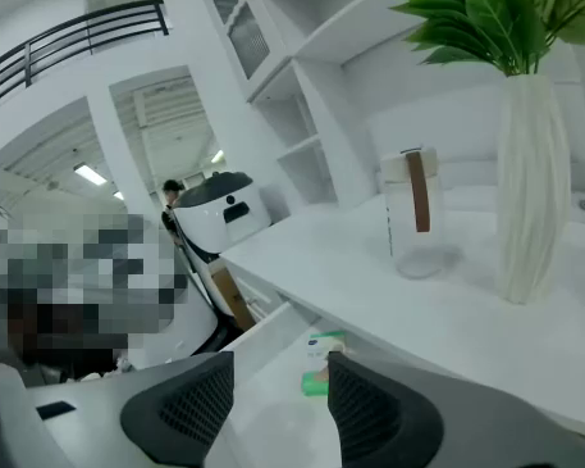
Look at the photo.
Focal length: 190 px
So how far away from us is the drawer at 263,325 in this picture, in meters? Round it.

0.32

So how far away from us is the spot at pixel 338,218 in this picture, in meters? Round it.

0.58

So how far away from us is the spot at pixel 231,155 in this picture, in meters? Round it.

1.60

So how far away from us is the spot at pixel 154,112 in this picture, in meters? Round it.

2.04

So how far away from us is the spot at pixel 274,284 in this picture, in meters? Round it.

0.35

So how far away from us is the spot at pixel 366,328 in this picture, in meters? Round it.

0.19

